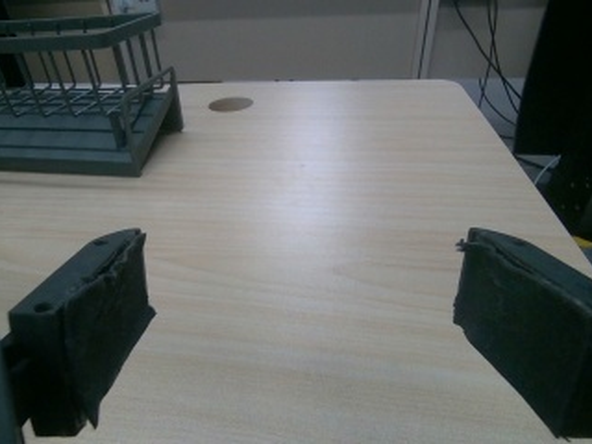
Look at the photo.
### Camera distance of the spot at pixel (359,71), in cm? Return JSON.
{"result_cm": 158.0}

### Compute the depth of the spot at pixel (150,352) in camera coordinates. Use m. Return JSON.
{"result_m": 0.171}

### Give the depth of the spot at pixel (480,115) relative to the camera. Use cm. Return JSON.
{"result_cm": 38.7}

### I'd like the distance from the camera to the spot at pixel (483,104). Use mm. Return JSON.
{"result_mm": 1587}

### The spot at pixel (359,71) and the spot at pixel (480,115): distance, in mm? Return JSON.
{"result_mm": 1290}

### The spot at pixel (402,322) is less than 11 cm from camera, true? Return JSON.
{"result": false}

